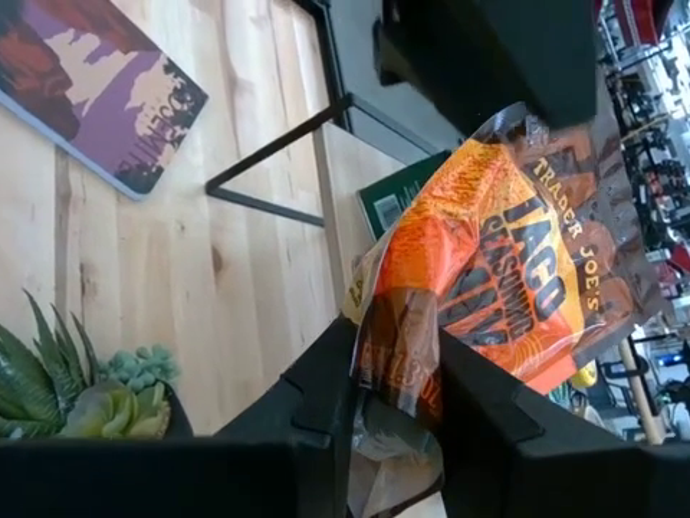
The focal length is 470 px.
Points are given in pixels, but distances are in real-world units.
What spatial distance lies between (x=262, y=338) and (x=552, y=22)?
38.2 cm

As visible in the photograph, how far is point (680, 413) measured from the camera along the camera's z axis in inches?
86.74

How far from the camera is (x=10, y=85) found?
32.1cm

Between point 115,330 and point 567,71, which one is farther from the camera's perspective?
point 115,330

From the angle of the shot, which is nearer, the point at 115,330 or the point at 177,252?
the point at 115,330

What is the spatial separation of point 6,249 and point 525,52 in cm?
32.5

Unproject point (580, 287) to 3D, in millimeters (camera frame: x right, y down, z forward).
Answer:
(67, 8, 132)

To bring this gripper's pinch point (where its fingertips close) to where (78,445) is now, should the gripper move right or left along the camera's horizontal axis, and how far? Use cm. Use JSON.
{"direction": "left", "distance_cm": 3.0}

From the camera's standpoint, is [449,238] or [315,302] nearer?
[449,238]

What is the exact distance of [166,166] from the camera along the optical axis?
0.406 meters

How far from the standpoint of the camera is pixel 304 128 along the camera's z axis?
368 millimetres

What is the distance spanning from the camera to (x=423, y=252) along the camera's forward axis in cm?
9.5

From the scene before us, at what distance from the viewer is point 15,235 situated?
30.4 centimetres

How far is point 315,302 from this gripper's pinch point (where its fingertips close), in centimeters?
41.3

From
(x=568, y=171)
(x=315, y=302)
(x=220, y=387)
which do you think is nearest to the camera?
(x=568, y=171)

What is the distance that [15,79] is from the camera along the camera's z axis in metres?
0.325

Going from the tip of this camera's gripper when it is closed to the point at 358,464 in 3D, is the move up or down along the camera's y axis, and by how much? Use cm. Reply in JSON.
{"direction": "down", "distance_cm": 2.4}

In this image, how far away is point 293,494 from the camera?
0.036 metres

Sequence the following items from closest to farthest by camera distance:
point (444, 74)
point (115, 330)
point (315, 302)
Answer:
point (444, 74) < point (115, 330) < point (315, 302)

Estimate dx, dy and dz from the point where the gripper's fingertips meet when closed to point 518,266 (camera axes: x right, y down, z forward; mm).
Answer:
(34, -17, 11)

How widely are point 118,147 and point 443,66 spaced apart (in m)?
0.300

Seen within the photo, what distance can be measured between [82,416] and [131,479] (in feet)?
0.824

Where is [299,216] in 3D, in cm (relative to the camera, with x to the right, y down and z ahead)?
(-5.3, -4.9, 54.1)

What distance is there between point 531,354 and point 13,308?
0.308 metres

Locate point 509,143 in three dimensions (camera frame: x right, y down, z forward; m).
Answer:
(0.041, -0.029, 0.114)

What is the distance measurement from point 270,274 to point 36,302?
0.711 feet

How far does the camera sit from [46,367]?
25.7cm
